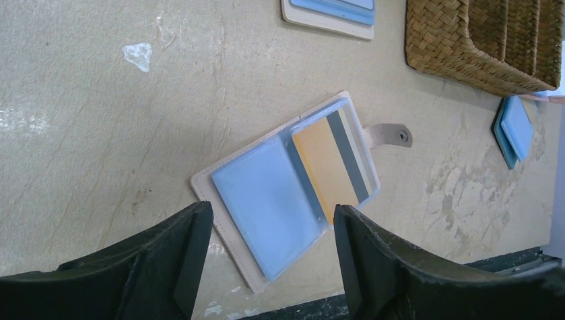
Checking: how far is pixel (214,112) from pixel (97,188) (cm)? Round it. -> 9 cm
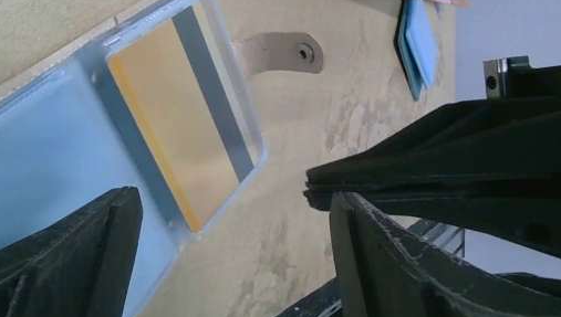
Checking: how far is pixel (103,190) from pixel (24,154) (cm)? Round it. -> 3 cm
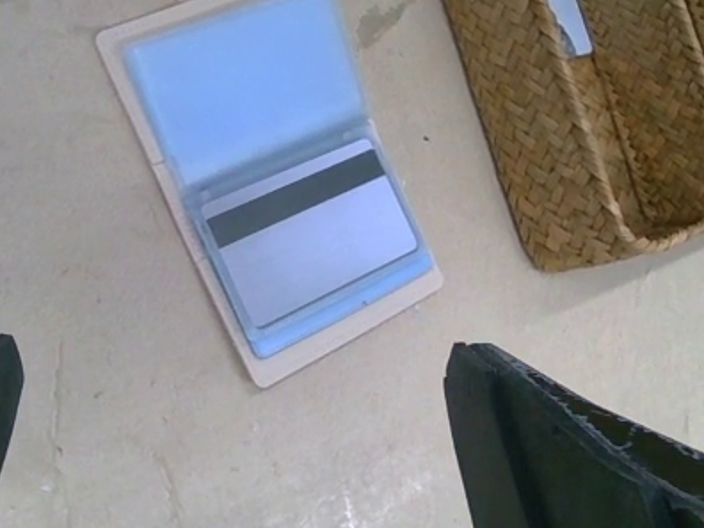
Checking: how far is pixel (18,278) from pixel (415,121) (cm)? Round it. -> 19 cm
